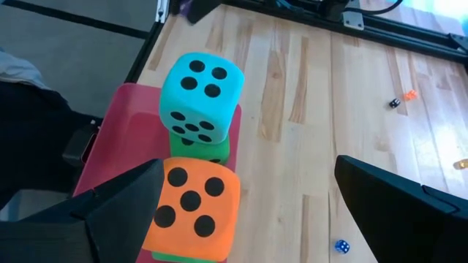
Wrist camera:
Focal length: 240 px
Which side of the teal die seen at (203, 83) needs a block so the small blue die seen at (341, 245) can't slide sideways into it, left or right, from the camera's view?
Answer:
right
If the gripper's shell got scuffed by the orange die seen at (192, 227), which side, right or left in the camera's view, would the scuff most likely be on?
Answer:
left
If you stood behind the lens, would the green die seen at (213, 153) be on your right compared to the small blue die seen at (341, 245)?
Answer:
no
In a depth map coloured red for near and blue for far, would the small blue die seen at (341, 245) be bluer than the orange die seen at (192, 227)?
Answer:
yes
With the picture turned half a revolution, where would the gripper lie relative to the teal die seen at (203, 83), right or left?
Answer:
left
